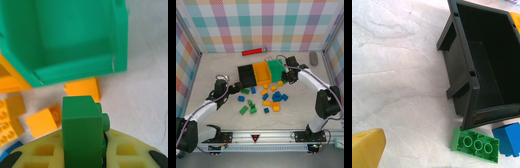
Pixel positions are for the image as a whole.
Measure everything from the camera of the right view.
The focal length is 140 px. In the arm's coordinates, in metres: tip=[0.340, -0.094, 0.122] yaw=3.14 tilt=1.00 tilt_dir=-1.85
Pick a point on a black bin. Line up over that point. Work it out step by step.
Black bin: at (458, 91)
Where the gripper would land: (421, 146)
Gap right in the picture: about 0.033 m
Gap up in the picture: about 0.066 m
Picture right, in the arm's axes = (cos(yaw), sin(yaw)) = (cos(3.14), sin(3.14)) = (-1.000, 0.002)
Picture up, in the arm's axes = (-sin(yaw), cos(yaw)) = (-0.002, -1.000)
Move = gap right * picture right + gap up * picture up = 0.033 * (-1.000, 0.002) + 0.066 * (-0.002, -1.000) = (-0.033, -0.066) m
Target = tip + move = (0.340, -0.094) + (-0.033, -0.066) = (0.307, -0.160) m
Distance to move = sqrt((-0.033)^2 + (-0.066)^2) = 0.074 m
Lined up to begin with (within 0.02 m)? 0.074 >= 0.02, so no
